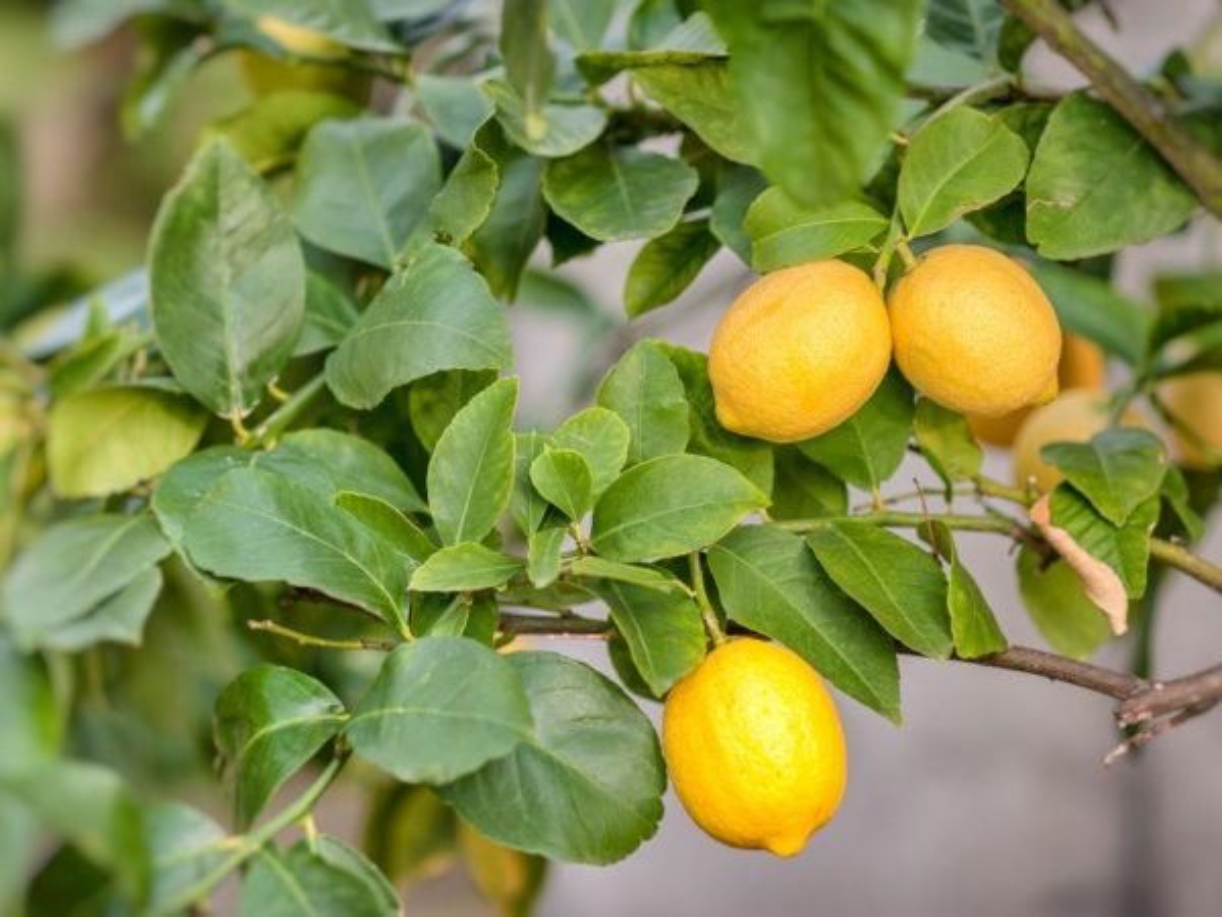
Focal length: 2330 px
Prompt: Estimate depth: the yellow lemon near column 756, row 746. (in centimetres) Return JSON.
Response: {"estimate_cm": 77.9}

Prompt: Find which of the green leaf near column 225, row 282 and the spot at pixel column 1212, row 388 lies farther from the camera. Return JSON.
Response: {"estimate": "spot at pixel column 1212, row 388"}

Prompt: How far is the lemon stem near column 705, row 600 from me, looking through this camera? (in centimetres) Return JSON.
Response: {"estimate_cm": 81.6}

